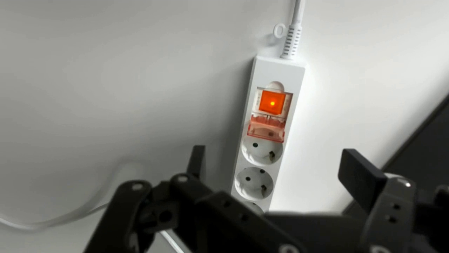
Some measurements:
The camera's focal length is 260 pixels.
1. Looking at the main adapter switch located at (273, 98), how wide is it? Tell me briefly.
It's about 2.2 centimeters across.
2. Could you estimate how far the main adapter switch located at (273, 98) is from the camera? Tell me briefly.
It's 23.6 centimeters away.
